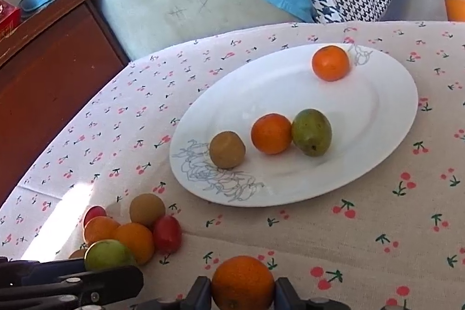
Work out how far the green fruit at (310, 126) is from the orange bin at (461, 8). (in mm) -> Looks like 609 mm.
Work out which of the orange bin and the white plate is closer to the camera. -> Looks like the white plate.
The green fruit at (310, 126): how wide? (in mm) -> The green fruit at (310, 126): about 27 mm.
